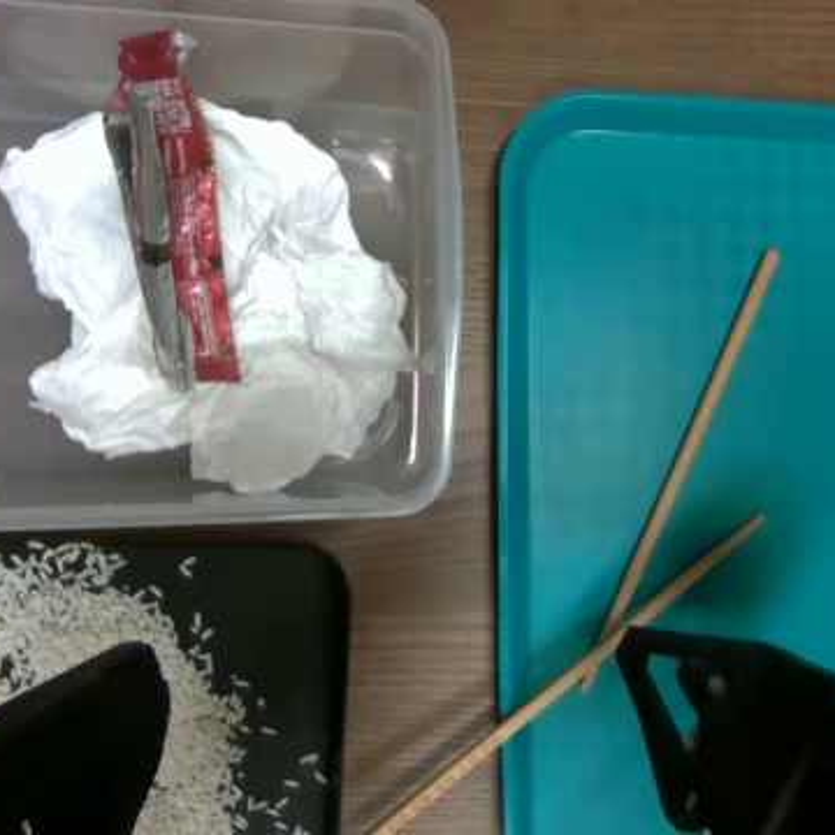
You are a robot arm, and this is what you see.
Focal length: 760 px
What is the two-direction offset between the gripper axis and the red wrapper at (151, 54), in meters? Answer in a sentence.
To line the gripper up with the red wrapper at (151, 54) in its own frame, it should move 0.126 m left and 0.072 m up.

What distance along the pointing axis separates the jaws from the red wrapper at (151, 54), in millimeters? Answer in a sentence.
Only counting the approach direction, the red wrapper at (151, 54) is forward of the fingertip plane by 208 mm.

